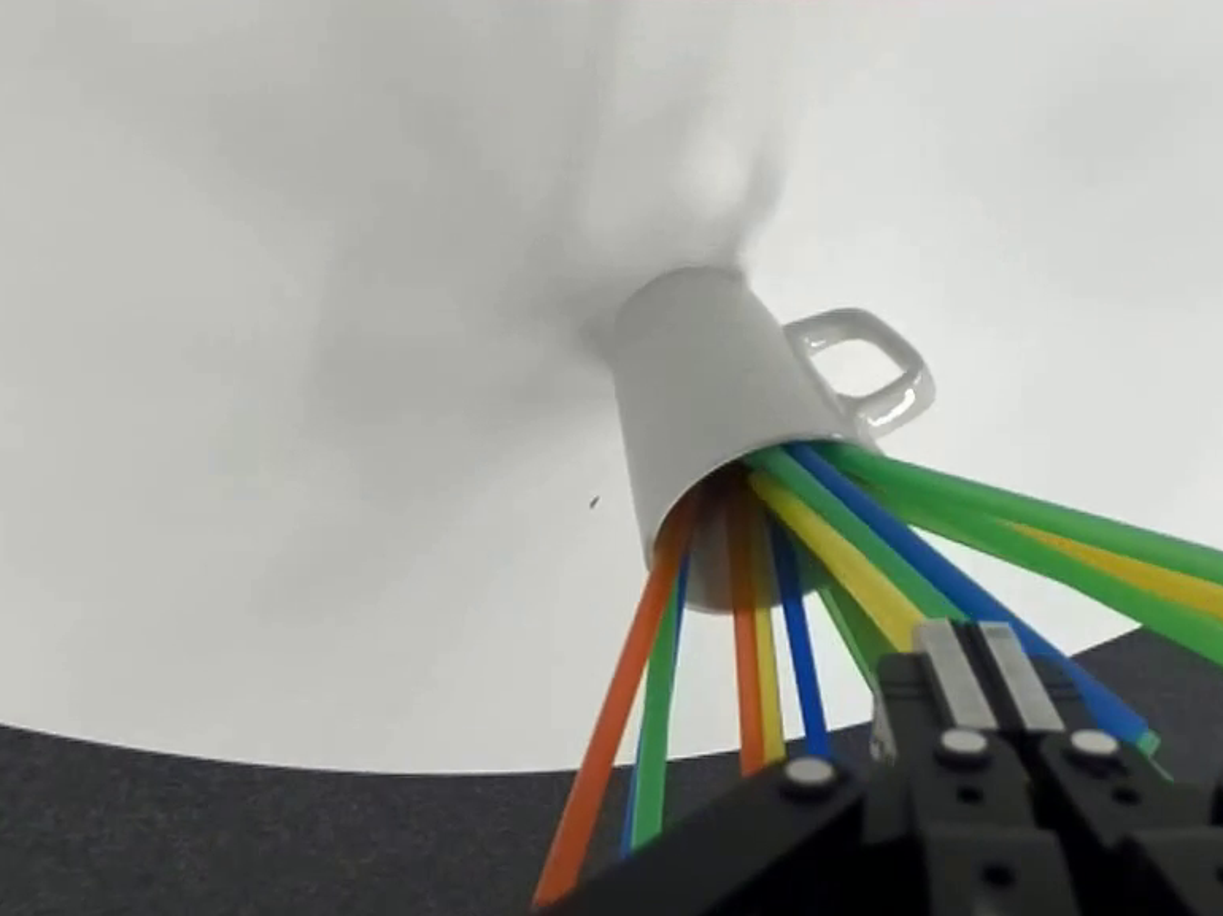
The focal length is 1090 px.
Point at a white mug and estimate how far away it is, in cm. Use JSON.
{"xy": [721, 386], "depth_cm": 34.9}
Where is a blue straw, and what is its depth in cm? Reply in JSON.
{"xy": [799, 621], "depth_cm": 38.0}
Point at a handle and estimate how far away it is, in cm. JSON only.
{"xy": [890, 407], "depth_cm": 36.5}
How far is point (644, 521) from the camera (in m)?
0.356
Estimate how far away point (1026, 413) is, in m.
0.535
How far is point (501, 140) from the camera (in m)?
0.344
